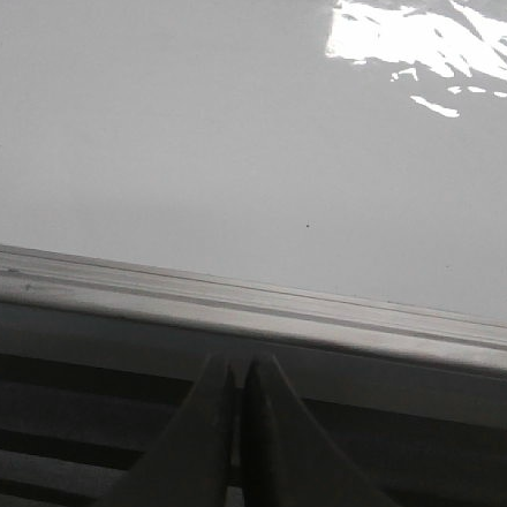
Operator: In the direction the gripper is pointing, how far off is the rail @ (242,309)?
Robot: 8.4 cm
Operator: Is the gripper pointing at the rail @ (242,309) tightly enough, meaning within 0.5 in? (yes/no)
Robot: no
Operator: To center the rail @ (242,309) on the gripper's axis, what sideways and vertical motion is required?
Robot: right: 0.1 cm; down: 2.5 cm
